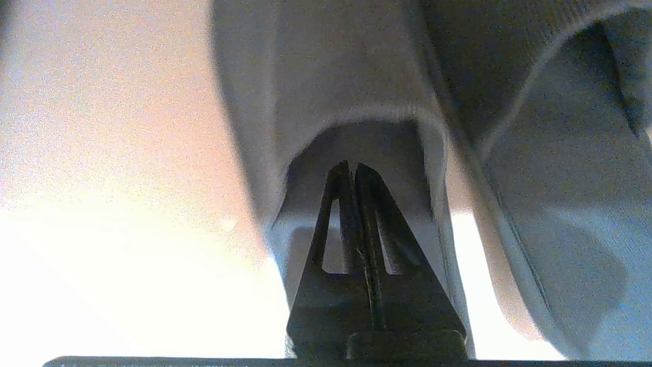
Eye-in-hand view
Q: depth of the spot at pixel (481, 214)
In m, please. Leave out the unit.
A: 0.156
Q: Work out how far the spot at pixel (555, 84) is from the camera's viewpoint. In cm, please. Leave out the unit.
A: 15.5
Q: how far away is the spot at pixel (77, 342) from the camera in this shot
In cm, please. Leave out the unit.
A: 16.5
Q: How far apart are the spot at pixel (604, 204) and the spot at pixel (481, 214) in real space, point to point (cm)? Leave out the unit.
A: 5.6
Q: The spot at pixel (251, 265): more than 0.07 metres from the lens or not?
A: yes
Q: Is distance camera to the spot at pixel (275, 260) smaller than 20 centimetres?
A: yes
